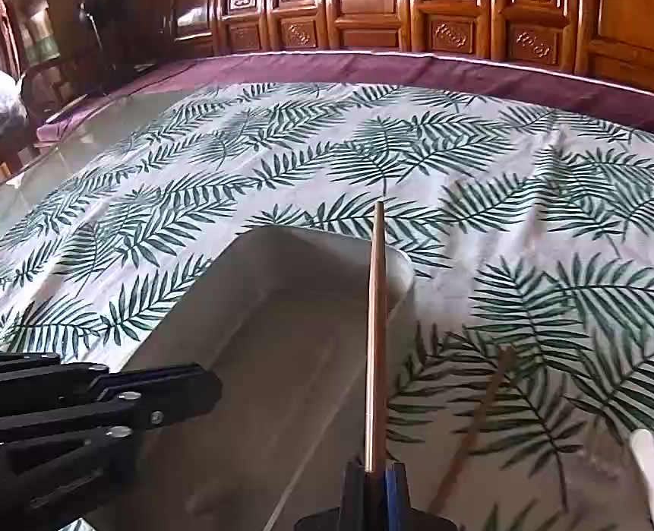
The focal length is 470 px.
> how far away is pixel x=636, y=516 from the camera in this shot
Estimated at 169 millimeters.
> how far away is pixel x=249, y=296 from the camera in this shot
Estimated at 316 millimeters.
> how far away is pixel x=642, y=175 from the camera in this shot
Estimated at 400 millimeters.
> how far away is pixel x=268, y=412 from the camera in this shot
Estimated at 258 millimeters.
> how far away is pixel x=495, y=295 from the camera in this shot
Estimated at 300 millimeters.
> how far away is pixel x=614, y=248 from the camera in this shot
Estimated at 319 millimeters.
